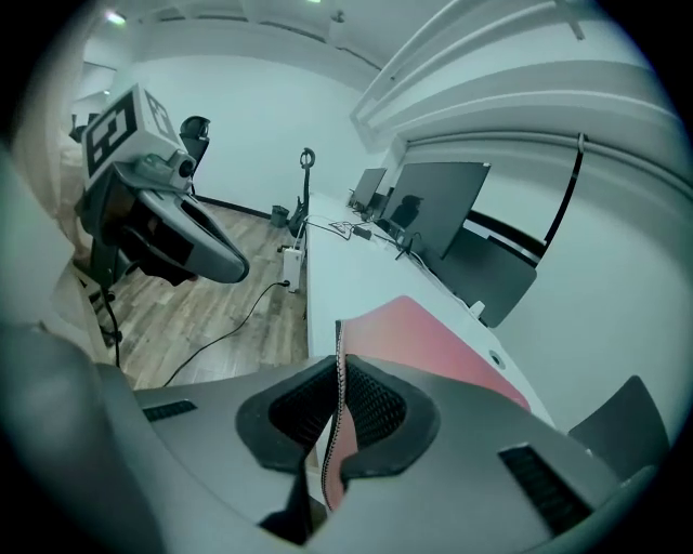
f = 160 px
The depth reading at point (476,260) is 52.6 cm.
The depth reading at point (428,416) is 4.1 cm.
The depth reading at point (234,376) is 67.7 cm.
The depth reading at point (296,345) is 100.2 cm.
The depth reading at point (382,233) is 110.9 cm.
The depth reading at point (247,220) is 230.0 cm.
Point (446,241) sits 50.8 cm from the camera.
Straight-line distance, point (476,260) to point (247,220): 280.3 cm.
